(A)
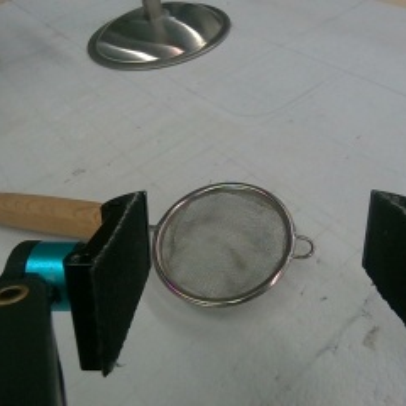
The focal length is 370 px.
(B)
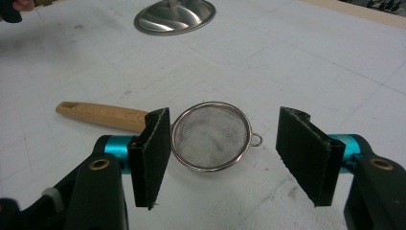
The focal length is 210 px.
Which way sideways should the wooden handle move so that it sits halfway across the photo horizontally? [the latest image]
right
